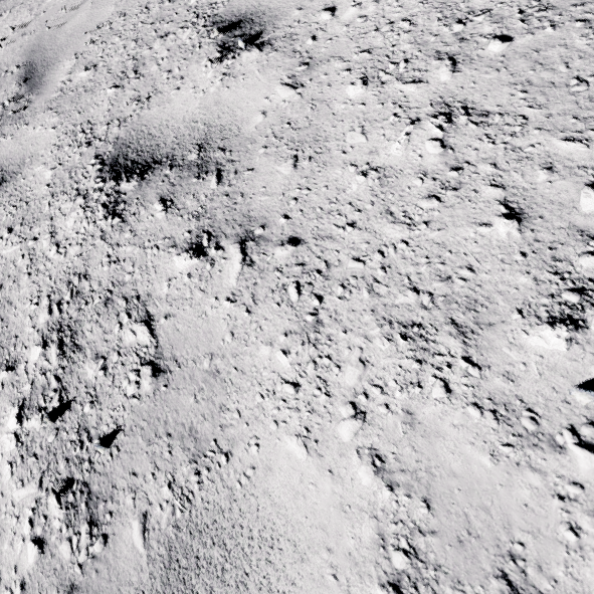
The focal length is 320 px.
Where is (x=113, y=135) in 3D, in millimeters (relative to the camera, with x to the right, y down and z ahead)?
(-1150, -1016, 2046)

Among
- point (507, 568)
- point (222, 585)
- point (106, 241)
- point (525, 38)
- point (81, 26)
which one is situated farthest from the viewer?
point (81, 26)

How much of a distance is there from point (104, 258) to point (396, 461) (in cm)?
157

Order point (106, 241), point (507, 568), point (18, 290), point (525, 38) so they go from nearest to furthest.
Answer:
point (507, 568)
point (525, 38)
point (106, 241)
point (18, 290)

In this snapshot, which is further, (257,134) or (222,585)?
(257,134)

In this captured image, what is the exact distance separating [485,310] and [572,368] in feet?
0.78

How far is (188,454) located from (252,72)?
1.87 meters

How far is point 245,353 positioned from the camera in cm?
116

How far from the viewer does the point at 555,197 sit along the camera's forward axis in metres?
0.94

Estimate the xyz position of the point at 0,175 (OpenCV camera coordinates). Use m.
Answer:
(-2.19, -0.90, 2.44)

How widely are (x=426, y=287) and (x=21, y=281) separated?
2.09 m

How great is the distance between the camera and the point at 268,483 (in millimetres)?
981

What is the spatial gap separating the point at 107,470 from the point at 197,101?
1869 mm

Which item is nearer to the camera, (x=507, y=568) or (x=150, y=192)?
(x=507, y=568)

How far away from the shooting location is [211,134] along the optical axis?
167 centimetres

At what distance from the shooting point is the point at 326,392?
101cm

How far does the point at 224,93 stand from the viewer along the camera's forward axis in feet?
5.79

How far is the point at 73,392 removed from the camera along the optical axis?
1.40 meters

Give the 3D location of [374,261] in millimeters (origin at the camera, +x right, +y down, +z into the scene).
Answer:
(265, -120, 1085)

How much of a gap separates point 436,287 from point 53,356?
5.50ft

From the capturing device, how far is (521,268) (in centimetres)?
91

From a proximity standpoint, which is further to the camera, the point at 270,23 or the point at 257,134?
the point at 270,23

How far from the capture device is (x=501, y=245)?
0.95m
